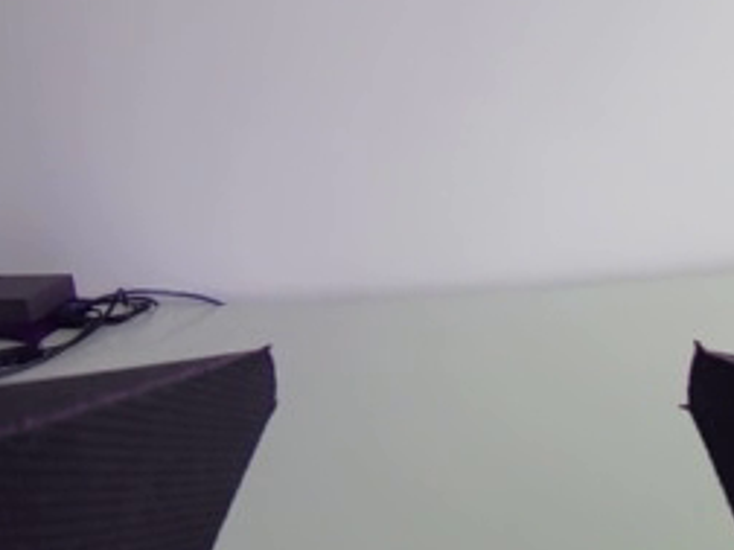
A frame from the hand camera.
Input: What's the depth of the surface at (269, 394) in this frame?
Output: About 11.1 centimeters.
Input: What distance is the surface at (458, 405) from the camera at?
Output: About 52.3 centimeters.
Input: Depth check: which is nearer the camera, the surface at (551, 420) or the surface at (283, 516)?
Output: The surface at (283, 516).
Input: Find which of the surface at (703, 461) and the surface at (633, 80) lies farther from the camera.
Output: The surface at (633, 80).
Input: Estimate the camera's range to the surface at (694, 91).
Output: About 69.4 centimeters.
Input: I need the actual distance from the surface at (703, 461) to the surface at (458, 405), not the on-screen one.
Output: About 20.0 centimeters.
